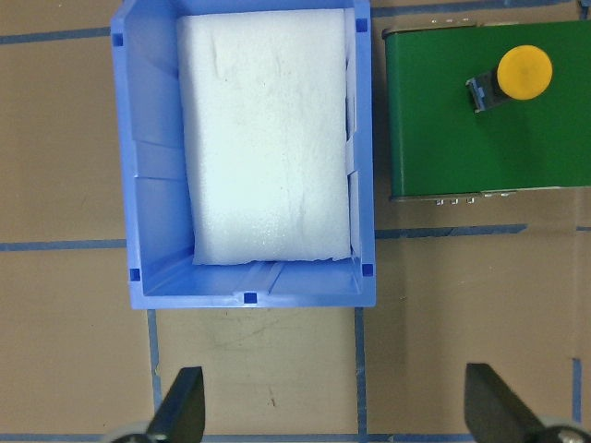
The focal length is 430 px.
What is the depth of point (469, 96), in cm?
38.5
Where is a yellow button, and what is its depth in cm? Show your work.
Location: (524, 71)
Endpoints: (497, 72), (551, 72)
Apparent size = 551 - 497 = 54 px
Real size: about 3.7 cm
Depth = focal length * real size / apparent size = 430 * 3.7 / 54 = 29.5 cm
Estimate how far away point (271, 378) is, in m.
0.49
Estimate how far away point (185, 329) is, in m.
0.50
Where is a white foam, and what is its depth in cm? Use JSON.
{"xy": [263, 88], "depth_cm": 43.5}
